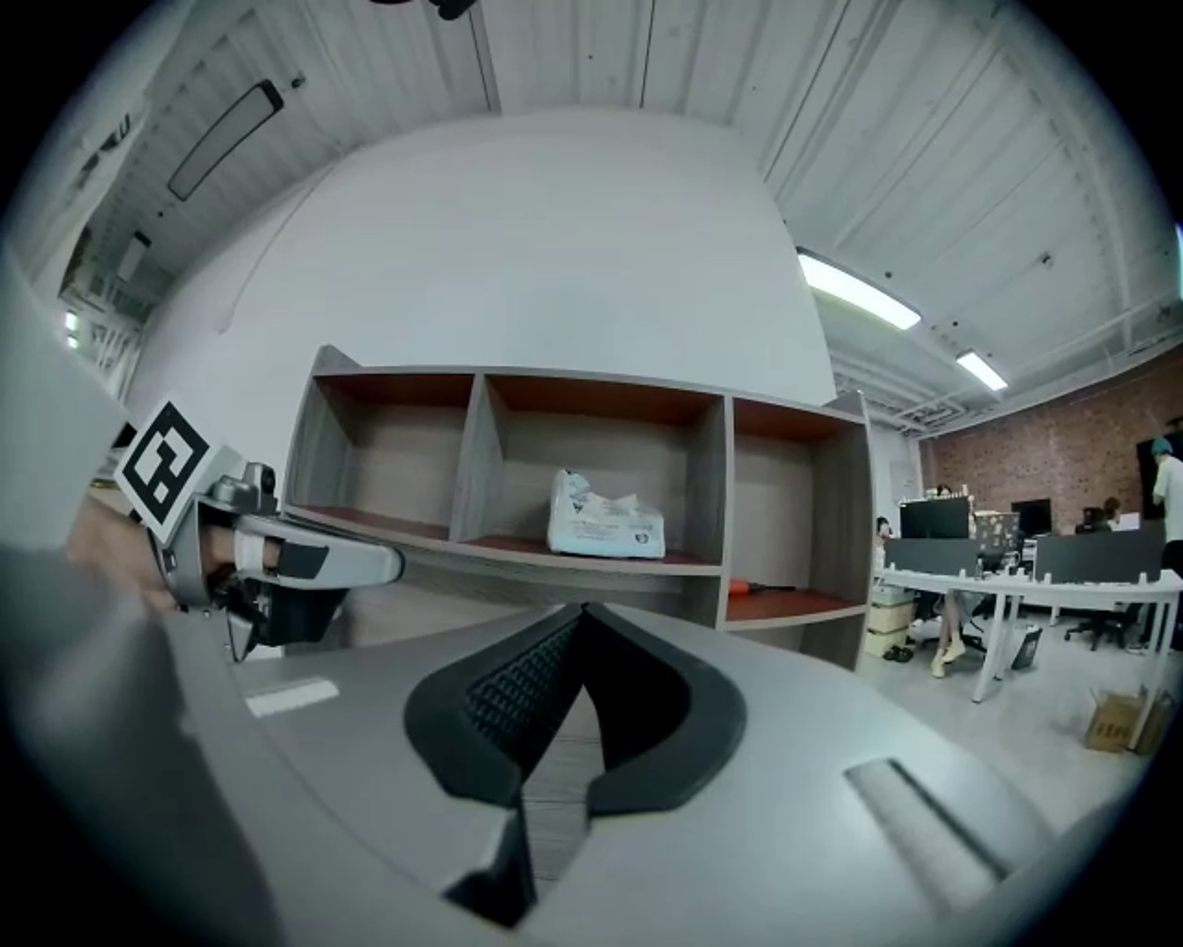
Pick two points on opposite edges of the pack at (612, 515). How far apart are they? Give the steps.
Physical span ~ 13.3 cm
Endpoints: (550, 511), (663, 520)
Span in pixels = sqrt((663 - 550)**2 + (520 - 511)**2) = 113 px
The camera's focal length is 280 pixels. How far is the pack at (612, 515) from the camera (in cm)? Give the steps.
Depth = focal length * physical span / span in pixels = 280 * 13.3 / 113 = 33.0 cm
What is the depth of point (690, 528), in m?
0.394
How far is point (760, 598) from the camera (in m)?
0.362
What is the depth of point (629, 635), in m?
0.079
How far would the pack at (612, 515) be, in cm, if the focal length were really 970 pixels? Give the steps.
Depth = focal length * physical span / span in pixels = 970 * 13.3 / 113 = 114.2 cm
